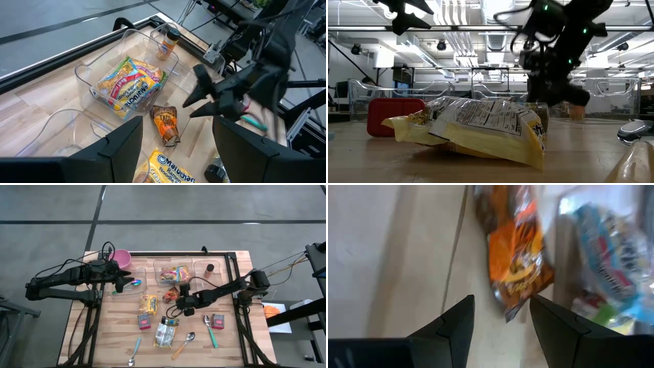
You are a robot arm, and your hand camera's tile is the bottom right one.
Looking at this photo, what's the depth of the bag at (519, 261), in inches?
5.7
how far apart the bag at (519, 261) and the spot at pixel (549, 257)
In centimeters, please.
5.8
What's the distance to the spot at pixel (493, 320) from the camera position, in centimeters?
14.7
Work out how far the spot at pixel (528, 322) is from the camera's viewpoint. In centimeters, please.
16.9
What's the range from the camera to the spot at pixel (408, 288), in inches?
4.4
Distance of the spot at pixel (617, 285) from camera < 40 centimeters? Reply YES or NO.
YES
